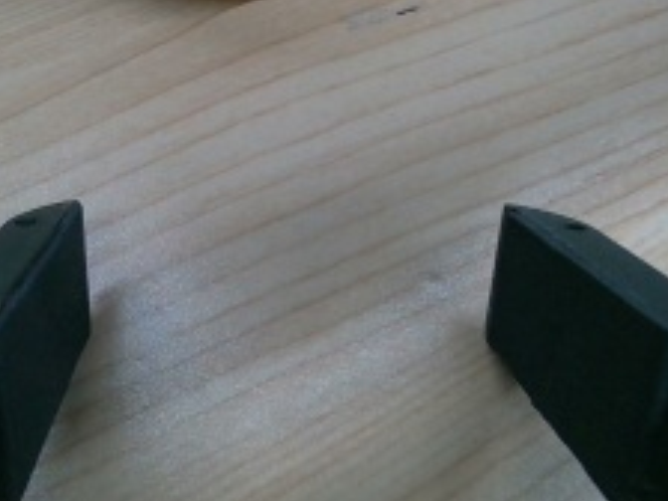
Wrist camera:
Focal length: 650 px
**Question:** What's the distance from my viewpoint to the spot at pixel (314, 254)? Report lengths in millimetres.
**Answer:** 115 millimetres

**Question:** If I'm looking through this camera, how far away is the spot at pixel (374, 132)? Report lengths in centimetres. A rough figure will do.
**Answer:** 13 centimetres

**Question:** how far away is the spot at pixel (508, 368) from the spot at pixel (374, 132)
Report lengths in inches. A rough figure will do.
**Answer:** 2 inches

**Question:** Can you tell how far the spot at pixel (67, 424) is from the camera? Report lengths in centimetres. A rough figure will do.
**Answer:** 10 centimetres

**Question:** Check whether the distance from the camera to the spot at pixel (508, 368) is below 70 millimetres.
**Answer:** no

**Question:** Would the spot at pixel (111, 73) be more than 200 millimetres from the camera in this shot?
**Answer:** no

